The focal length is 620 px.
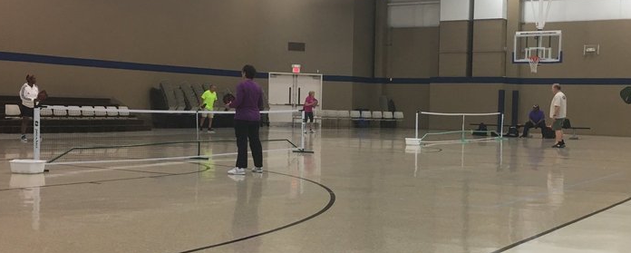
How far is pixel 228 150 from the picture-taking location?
13538 millimetres

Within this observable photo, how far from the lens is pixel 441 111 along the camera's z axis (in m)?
28.2

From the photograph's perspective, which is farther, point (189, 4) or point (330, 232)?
point (189, 4)

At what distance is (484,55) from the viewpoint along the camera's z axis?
26.5 m

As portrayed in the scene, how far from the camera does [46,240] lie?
15.7ft

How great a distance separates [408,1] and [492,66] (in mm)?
5672

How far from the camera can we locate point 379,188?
310 inches

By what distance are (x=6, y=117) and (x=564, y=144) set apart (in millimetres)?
15756

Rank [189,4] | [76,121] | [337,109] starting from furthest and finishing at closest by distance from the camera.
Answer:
[337,109], [189,4], [76,121]

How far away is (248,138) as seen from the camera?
9752 mm

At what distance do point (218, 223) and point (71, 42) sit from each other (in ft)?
57.3

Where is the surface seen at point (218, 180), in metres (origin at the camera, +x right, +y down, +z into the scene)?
(-1.30, 0.72, 8.57)

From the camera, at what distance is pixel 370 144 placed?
16362 mm

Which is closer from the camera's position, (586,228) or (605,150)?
(586,228)

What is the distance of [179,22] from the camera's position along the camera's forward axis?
2369 cm

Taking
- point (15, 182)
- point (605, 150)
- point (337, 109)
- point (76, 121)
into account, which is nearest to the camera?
point (15, 182)

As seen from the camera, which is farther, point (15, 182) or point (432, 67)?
point (432, 67)

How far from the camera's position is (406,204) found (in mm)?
6636

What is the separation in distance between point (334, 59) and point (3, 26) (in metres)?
13.6

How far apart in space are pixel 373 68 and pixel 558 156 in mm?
17480

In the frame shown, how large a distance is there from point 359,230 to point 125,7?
62.4ft

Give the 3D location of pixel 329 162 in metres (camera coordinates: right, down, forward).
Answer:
(0.26, 0.65, 11.13)

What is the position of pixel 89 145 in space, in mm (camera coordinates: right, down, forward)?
(-5269, 439, 14920)
